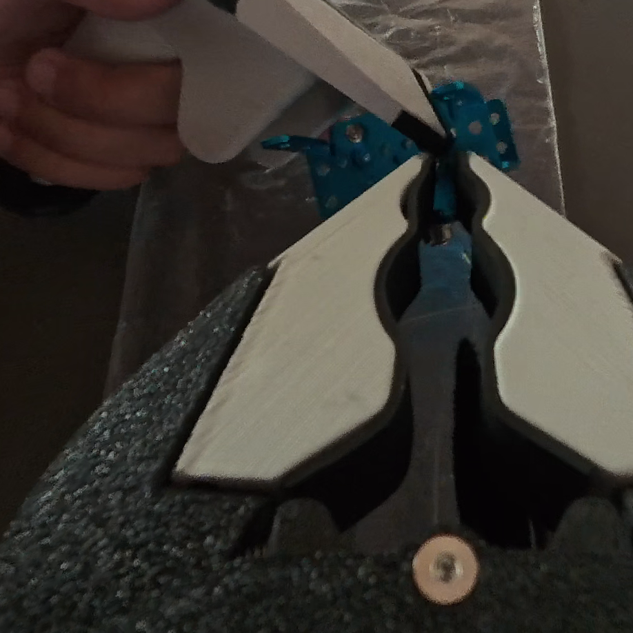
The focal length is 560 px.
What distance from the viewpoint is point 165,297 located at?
240 mm

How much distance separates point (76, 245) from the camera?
0.855ft

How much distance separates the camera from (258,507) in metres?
0.069

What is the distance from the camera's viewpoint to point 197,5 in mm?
157

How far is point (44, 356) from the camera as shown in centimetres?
25.4

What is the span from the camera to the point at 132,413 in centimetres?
8.2

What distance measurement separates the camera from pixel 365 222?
0.343 feet

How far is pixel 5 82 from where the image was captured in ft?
0.648

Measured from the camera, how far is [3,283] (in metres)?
0.269
